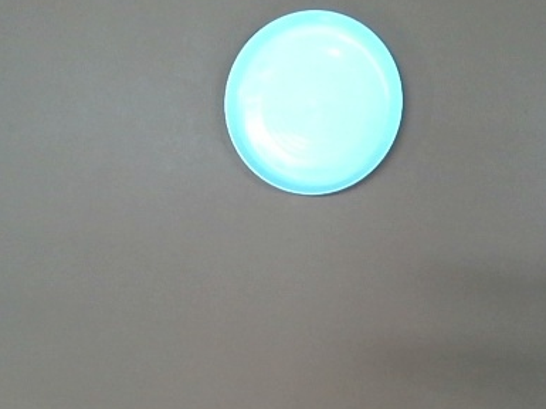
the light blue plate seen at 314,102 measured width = 7 inches
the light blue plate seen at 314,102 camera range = 23 inches
